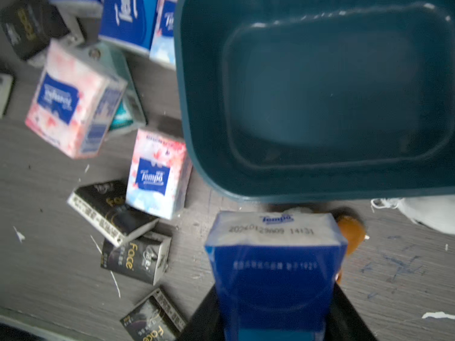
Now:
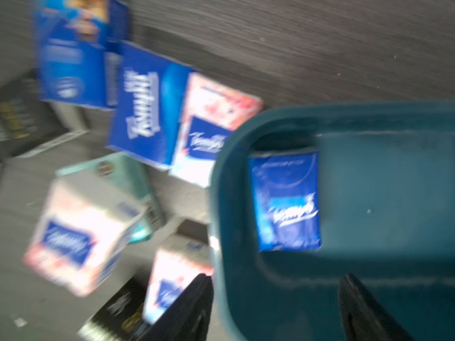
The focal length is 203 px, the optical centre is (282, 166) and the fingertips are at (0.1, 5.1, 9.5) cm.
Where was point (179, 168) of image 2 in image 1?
[156, 50]
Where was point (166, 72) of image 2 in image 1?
out of view
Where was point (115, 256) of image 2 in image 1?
[100, 127]
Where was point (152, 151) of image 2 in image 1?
[134, 35]
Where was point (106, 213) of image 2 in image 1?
[89, 68]
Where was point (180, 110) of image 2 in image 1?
out of view
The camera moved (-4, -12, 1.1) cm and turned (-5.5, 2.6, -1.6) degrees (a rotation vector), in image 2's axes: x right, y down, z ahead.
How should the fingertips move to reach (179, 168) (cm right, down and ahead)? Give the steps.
In image 1: (156, 50)
Lens distortion: small
Without the rotation = (156, 50) rotated by (5.5, -2.6, 1.6) degrees = (138, 14)
Parallax in y = 14 - 168 = -154 px
Pixels from centre = 14 - 166 = -152 px
Depth = (focal length × move down - pixels from centre × move ahead) / parallax = (203 × (-12) - (-152) × 1.1) / (-154) = (-2436 - (-167.2)) / (-154) = -2268.8 / (-154) = 14.7 cm
Right of the camera = (x - centre x) × depth / focal length = (179 - 282) × 14.7 / 203 = -7.5 cm
Down from the camera = (y - centre y) × depth / focal length = (168 - 166) × 14.7 / 203 = 0.1 cm
Offset = (right, down, depth) - fingertips = (-7.5, 0.1, 14.7) - (0.1, 5.1, 9.5) = (-7.6, -5.0, 5.2) cm
Would the fingertips close on that exact spot? no
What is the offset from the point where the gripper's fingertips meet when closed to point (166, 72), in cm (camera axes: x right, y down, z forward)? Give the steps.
In image 1: out of view, so can't triangulate
Depth by eye ≈ 14.2 cm
Right of the camera ≈ -8.1 cm
Down from the camera ≈ -6.1 cm
Offset = (right, down, depth) - fingertips = (-8.1, -6.1, 14.2) - (0.1, 5.1, 9.5) = (-8.2, -11.2, 4.7) cm
Would the fingertips close on that exact spot? no
